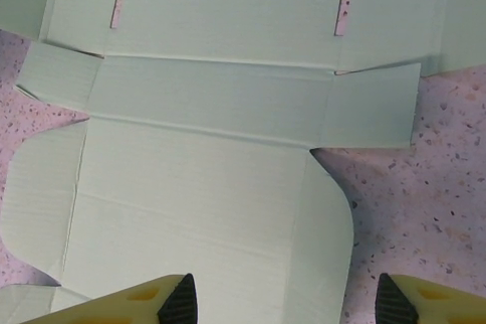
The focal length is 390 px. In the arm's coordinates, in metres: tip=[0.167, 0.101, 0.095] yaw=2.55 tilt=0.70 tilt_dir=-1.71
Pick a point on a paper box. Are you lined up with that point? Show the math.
Paper box: pixel (229, 104)
Where the gripper would land if it went straight down: (354, 254)
Gap right in the image ≈ -0.062 m
Gap up in the image ≈ 0.075 m
Image right, in the arm's axes = (cos(yaw), sin(yaw)) = (cos(2.55), sin(2.55)) = (-0.830, 0.558)
Image up, in the arm's axes = (-sin(yaw), cos(yaw)) = (-0.558, -0.830)
Move = gap right × image right + gap up × image up = -0.062 × (-0.830, 0.558) + 0.075 × (-0.558, -0.830) = (0.010, -0.097) m
Target = tip + move = (0.167, 0.101) + (0.010, -0.097) = (0.177, 0.004) m
Distance to move = √(0.010² + (-0.097)²) = 0.098 m
Lined up (within 0.02 m)? 0.098 ≥ 0.02, so no
